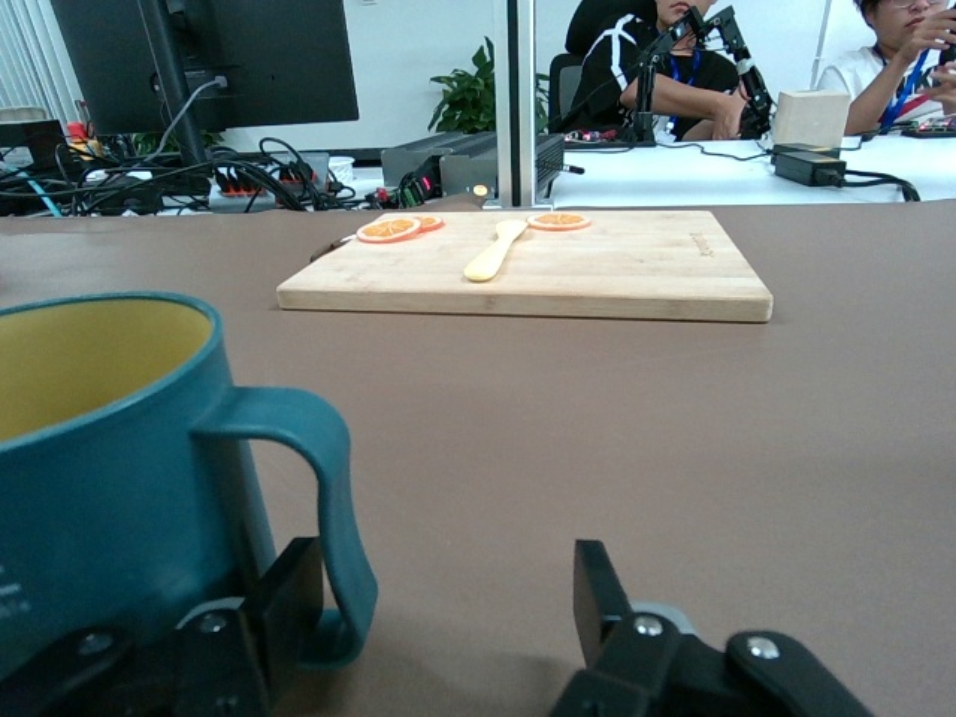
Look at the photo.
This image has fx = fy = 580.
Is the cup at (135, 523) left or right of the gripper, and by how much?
Left 5.5 centimetres.
